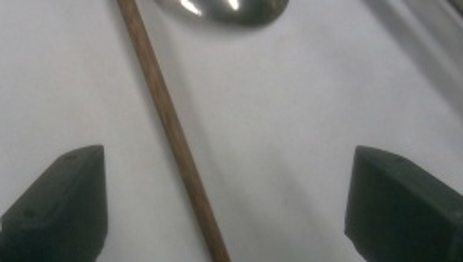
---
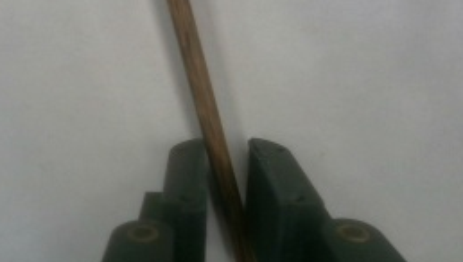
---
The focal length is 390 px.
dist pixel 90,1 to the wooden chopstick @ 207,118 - 2.0 inches
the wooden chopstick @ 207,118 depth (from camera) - 4.5 inches
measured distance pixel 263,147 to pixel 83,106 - 2.2 inches
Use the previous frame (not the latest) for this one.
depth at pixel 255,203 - 5.3 inches
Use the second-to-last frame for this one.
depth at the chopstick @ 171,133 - 5.5 inches
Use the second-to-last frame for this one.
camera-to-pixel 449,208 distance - 2.8 inches
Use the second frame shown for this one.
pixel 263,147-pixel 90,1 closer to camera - Pixel 263,147
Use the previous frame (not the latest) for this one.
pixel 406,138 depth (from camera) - 5.6 inches
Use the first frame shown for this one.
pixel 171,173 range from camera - 5.4 inches
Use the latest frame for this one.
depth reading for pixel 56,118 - 4.3 inches
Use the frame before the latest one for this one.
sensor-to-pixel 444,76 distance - 5.8 inches
